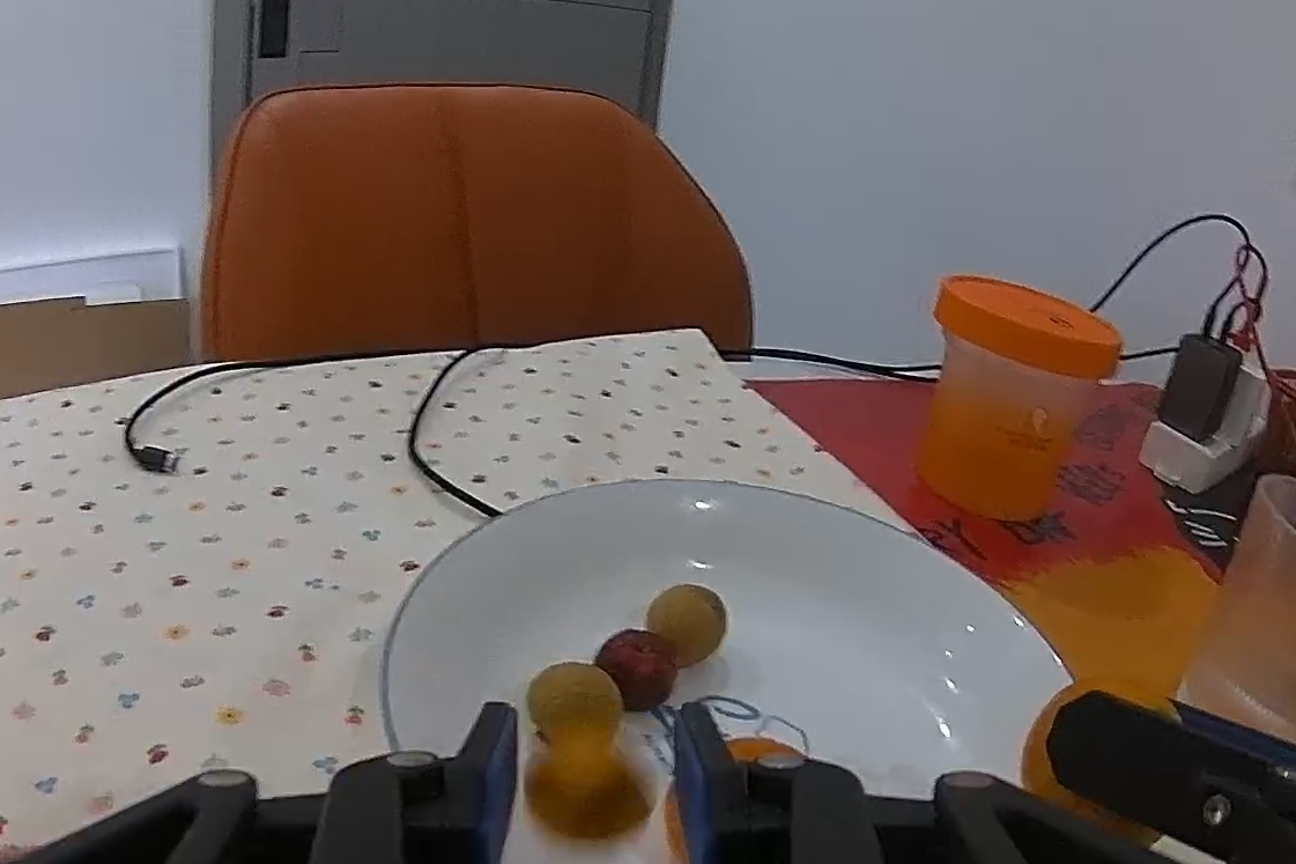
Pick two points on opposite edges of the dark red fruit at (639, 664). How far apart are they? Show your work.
True size: about 2.5 cm
Edges: (618, 633), (664, 701)
Size in pixels = sqrt((664 - 618)^2 + (701 - 633)^2) = 82 px
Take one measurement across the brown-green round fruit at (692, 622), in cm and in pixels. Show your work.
True size: about 2.5 cm
Edges: (664, 590), (716, 650)
Size in pixels = sqrt((716 - 664)^2 + (650 - 590)^2) = 79 px
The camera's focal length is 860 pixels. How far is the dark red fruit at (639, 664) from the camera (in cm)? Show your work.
Distance from the camera = focal length * true size / size in pixels = 860 * 2.5 / 82 = 26.2 cm
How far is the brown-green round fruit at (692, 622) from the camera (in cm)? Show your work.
Distance from the camera = focal length * true size / size in pixels = 860 * 2.5 / 79 = 27.2 cm
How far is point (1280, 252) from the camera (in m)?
0.571
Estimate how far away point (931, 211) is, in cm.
101.2
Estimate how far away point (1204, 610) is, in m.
0.362
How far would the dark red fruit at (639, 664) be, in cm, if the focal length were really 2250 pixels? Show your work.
Distance from the camera = focal length * true size / size in pixels = 2250 * 2.5 / 82 = 68.6 cm
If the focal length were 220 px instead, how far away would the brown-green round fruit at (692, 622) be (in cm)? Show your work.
Distance from the camera = focal length * true size / size in pixels = 220 * 2.5 / 79 = 7.0 cm
